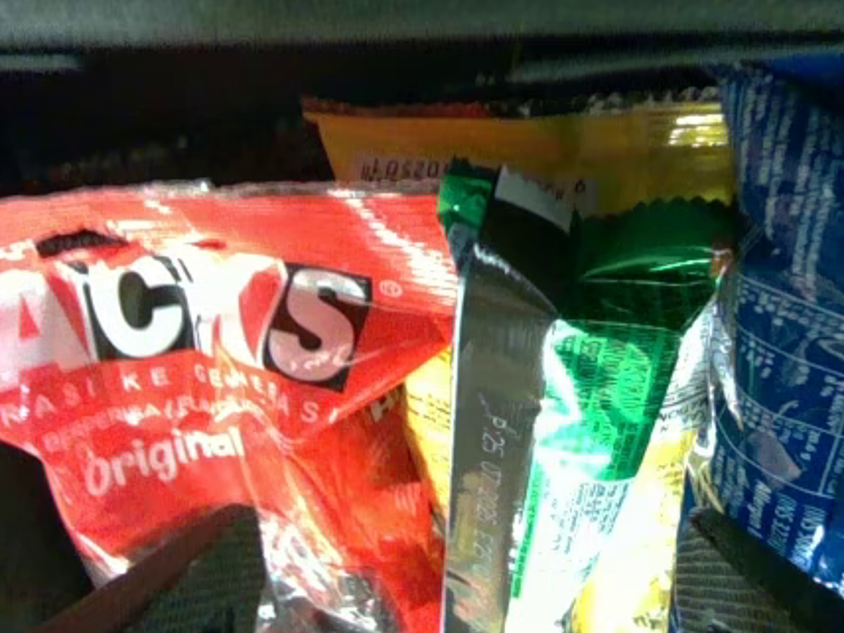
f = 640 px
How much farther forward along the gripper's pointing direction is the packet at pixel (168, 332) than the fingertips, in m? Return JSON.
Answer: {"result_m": 0.022}
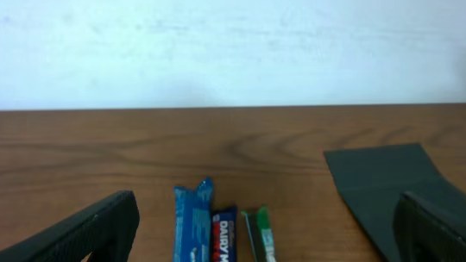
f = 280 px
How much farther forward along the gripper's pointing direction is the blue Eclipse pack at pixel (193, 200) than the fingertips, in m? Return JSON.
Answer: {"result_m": 0.210}
